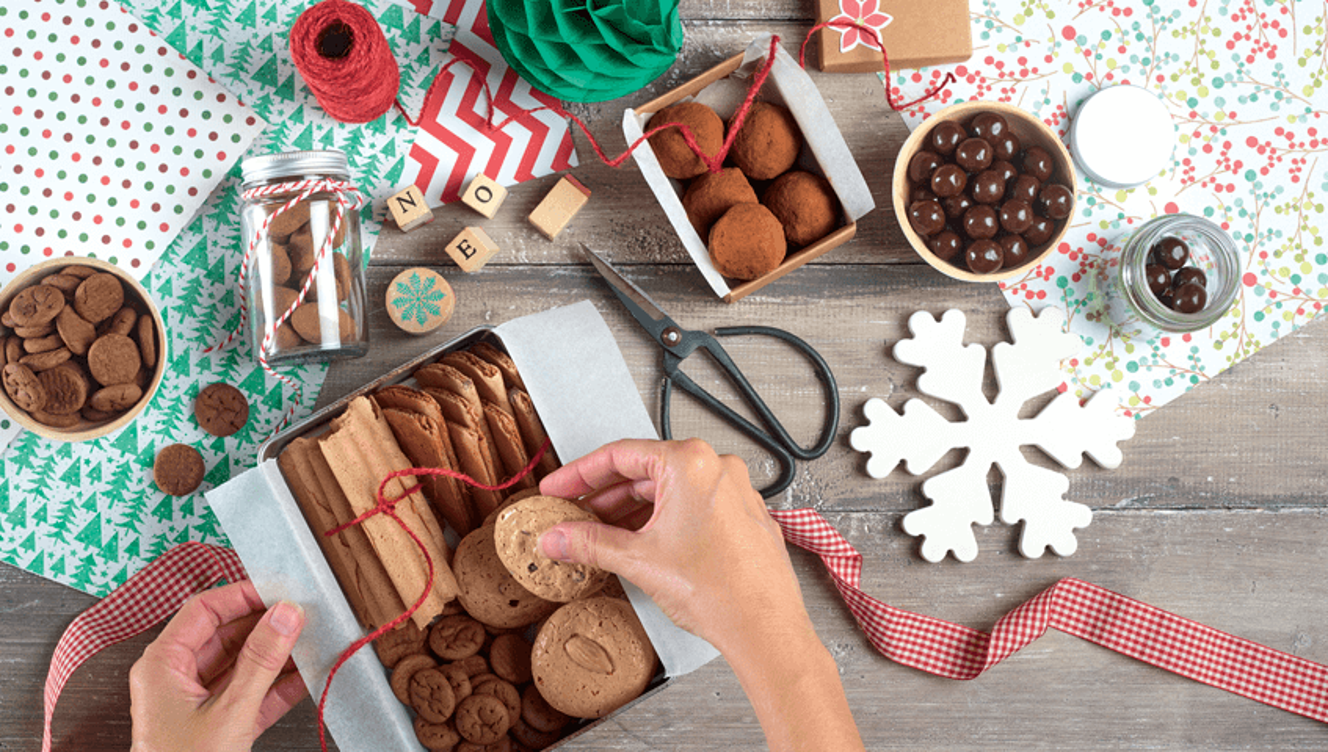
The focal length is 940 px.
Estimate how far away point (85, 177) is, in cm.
51.7
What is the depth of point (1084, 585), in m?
0.534
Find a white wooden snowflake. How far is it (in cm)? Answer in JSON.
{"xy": [993, 433], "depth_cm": 53.6}
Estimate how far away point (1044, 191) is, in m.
0.496
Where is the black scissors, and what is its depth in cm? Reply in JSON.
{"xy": [711, 343], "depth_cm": 51.6}
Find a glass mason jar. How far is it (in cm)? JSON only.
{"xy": [303, 257], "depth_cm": 47.9}
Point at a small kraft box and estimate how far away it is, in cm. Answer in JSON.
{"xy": [811, 157], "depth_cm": 51.1}
